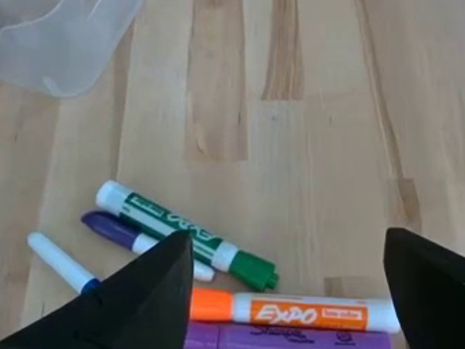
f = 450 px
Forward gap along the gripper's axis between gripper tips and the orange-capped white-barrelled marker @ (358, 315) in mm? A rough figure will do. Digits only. 105
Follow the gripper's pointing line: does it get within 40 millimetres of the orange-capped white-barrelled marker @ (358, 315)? no
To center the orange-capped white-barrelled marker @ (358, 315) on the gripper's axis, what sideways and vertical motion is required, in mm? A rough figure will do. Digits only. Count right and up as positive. (45, -100)
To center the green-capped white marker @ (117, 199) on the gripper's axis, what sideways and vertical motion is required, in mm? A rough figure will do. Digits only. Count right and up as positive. (-95, -53)
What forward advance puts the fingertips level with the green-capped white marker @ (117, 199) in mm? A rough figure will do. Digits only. 153
